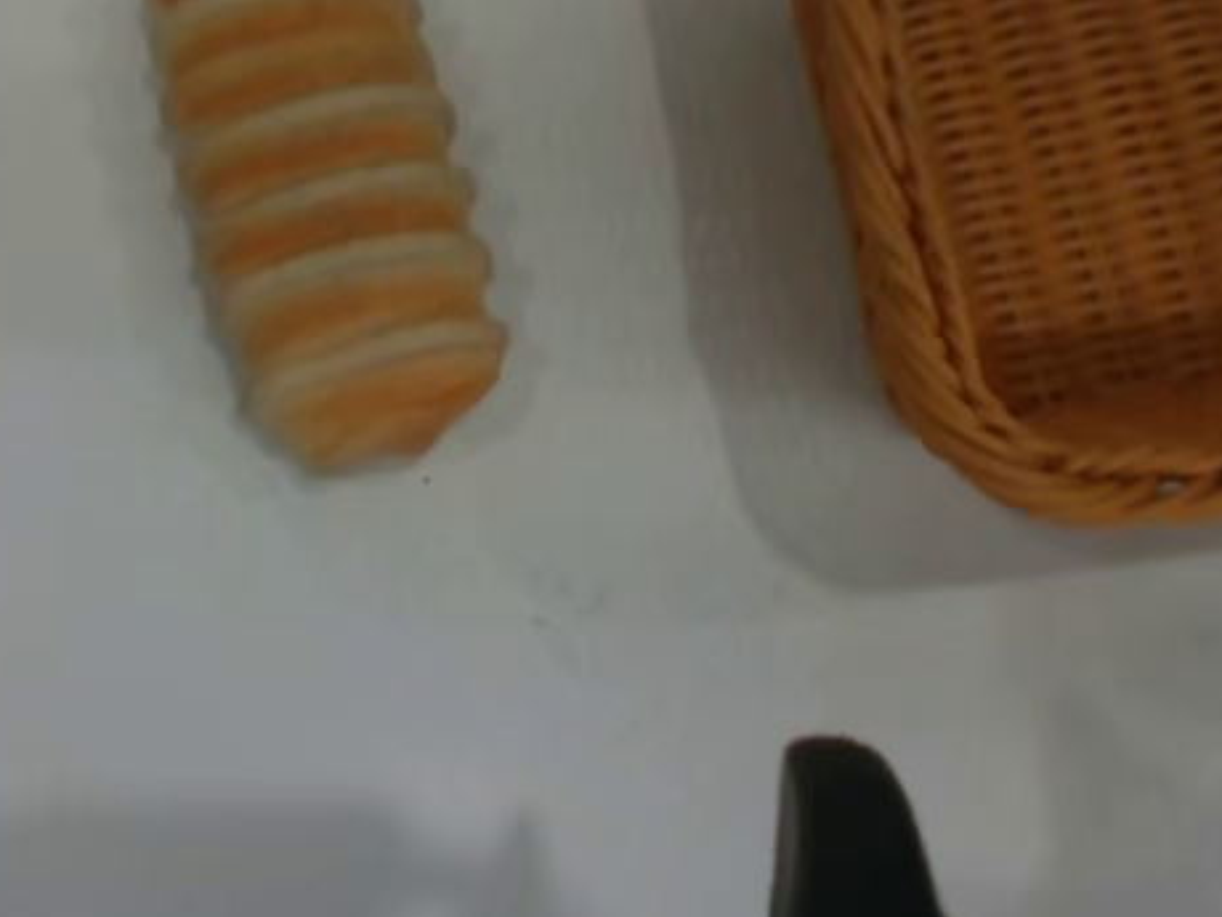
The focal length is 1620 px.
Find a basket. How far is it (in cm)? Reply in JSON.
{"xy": [1087, 38], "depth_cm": 40.8}
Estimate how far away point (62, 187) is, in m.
0.346
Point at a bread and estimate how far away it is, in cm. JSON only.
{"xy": [344, 264], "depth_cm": 31.0}
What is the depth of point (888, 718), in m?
0.348
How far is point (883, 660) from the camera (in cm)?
35.2
